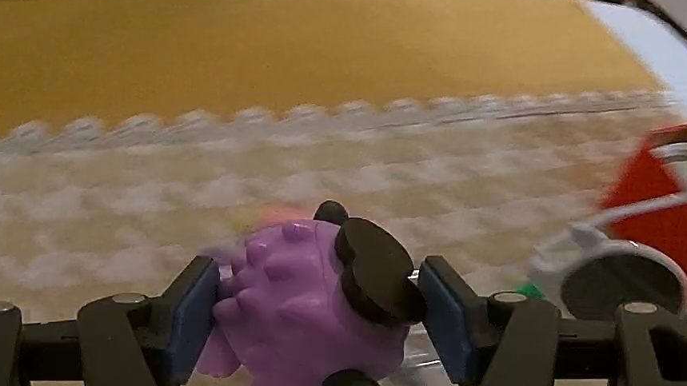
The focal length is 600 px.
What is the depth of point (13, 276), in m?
0.263
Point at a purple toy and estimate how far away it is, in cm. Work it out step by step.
Position in the image: (317, 305)
Opposite edges: (230, 274), (402, 352)
Span in the image = sqrt((402 - 230)^2 + (352 - 274)^2) = 189 px
Real span: about 4.5 cm
Distance = focal length * real span / span in the image = 600 * 4.5 / 189 = 14.3 cm
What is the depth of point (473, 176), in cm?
37.5
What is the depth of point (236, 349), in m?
0.134
